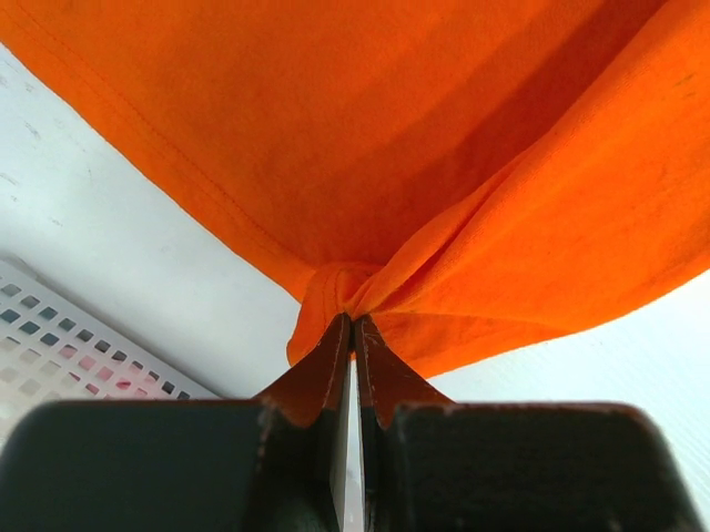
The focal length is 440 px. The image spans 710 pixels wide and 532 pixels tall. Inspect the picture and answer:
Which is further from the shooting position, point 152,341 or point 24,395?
point 152,341

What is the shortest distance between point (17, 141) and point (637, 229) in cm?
26.6

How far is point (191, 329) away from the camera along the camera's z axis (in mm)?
248

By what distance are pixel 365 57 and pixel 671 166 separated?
0.365 feet

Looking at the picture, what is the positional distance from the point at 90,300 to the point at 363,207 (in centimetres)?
17.7

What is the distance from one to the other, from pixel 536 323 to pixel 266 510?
0.181m

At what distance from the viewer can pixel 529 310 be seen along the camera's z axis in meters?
0.189

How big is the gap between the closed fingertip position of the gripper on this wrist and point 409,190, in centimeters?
5.8

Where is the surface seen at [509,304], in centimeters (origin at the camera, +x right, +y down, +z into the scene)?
(6.6, 1.4, 18.7)

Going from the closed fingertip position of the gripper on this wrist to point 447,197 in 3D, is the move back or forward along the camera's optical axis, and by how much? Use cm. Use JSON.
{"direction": "forward", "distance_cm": 2.0}

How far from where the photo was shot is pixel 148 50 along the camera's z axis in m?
0.160

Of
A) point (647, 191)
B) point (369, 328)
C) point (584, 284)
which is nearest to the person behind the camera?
point (369, 328)

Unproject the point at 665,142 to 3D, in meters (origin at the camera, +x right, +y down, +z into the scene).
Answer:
(0.102, -0.043, 0.143)

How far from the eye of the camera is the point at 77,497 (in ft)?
0.098

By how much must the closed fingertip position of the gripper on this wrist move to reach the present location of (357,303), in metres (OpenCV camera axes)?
(0.002, -0.006, 0.004)

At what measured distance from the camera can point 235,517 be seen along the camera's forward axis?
29 millimetres

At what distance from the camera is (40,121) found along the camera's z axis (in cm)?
18.7

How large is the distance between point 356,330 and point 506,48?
0.330 feet

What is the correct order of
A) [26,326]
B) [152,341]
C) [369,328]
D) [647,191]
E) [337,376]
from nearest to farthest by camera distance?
[337,376], [369,328], [647,191], [26,326], [152,341]

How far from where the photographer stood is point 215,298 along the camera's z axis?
22.9 cm

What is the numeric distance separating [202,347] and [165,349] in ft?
0.086

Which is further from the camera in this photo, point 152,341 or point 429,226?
point 152,341

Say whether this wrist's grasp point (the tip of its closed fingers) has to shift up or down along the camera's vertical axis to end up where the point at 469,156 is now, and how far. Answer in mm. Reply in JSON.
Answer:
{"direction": "up", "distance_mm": 60}

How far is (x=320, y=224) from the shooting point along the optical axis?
18.8 cm

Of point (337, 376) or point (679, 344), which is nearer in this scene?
point (337, 376)

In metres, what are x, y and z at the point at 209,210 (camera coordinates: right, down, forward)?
(-0.066, -0.028, 0.193)

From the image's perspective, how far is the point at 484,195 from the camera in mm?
158
